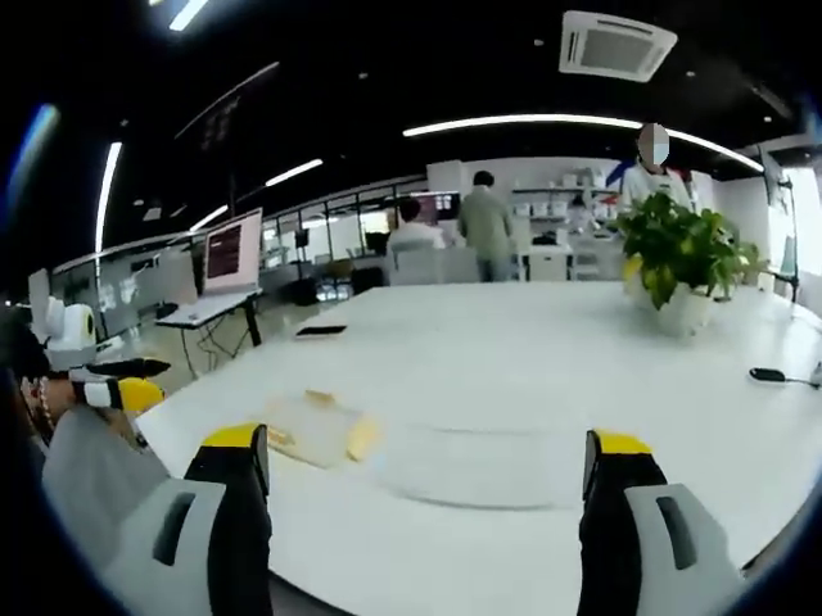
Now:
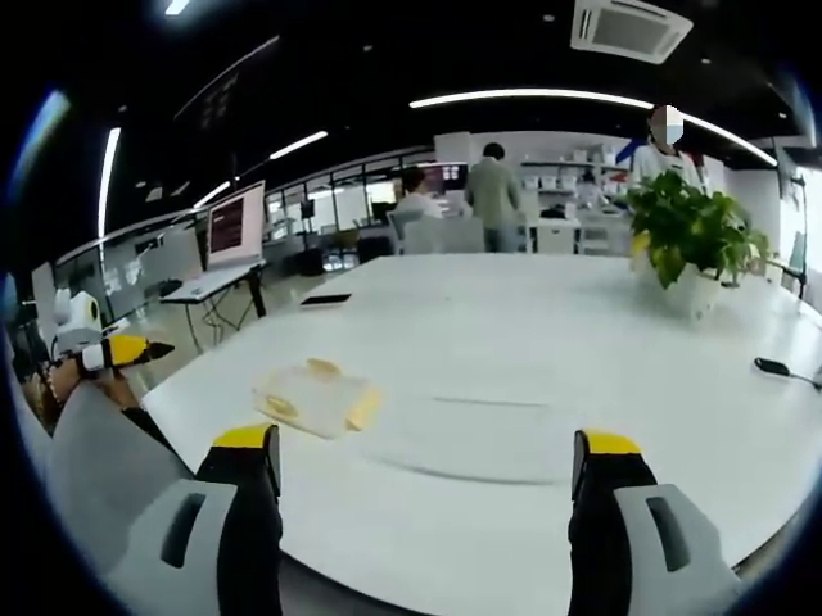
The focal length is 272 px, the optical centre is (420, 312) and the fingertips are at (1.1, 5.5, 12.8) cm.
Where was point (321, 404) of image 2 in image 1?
[318, 433]
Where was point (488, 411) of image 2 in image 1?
[487, 439]
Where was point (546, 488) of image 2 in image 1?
[549, 512]
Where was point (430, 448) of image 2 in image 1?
[430, 477]
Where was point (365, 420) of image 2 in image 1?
[364, 450]
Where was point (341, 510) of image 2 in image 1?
[340, 538]
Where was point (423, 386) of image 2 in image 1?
[421, 416]
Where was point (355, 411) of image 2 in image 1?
[352, 441]
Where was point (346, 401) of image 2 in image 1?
[343, 430]
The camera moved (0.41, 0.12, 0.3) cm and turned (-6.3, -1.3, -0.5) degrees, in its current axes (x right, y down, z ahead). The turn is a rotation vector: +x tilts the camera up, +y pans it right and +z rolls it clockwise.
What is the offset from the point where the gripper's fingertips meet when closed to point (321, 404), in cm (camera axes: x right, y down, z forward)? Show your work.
In image 1: (318, 433)
Lens distortion: too large to triangulate
Depth ≈ 32.4 cm
Right of the camera ≈ -13.0 cm
Down from the camera ≈ 12.1 cm
Offset = (right, down, depth) - fingertips = (-13.0, 12.1, 32.4) - (1.1, 5.5, 12.8) = (-14.1, 6.6, 19.6) cm
Would the fingertips close on that exact spot? no
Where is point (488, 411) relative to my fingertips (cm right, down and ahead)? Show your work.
In image 1: (487, 439)
Lens distortion: small
Without the rotation = (487, 439) rotated by (6.3, 1.3, 0.5) degrees = (490, 405)
Disparity in y = 405 - 411 = -6 px, too small to triangulate
Depth ≈ 29.2 cm
Right of the camera ≈ 7.8 cm
Down from the camera ≈ 11.5 cm
Offset = (right, down, depth) - fingertips = (7.8, 11.5, 29.2) - (1.1, 5.5, 12.8) = (6.7, 6.0, 16.4) cm
Would the fingertips close on that exact spot? no
